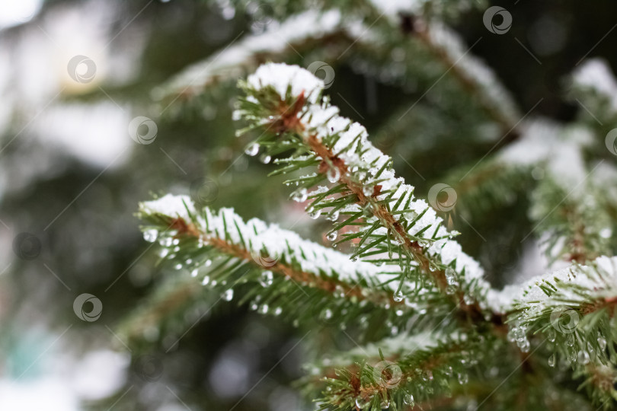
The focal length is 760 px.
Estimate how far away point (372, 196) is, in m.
0.21
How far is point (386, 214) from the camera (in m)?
0.21
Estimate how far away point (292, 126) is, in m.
0.21
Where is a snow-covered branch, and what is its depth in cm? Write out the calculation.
Location: (354, 180)
Endpoints: (249, 77), (480, 303)
Size in pixels = √((480 - 249)² + (303 - 77)²) = 323 px
True size ≈ 9.1 cm
Depth = focal length · true size / size in pixels = 760 · 9.1 / 323 = 21.4 cm
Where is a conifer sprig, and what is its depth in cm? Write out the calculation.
Location: (281, 268)
Endpoints: (139, 213), (448, 323)
Size in pixels = √((448 - 139)² + (323 - 213)²) = 328 px
True size ≈ 11.0 cm
Depth = focal length · true size / size in pixels = 760 · 11.0 / 328 = 25.5 cm
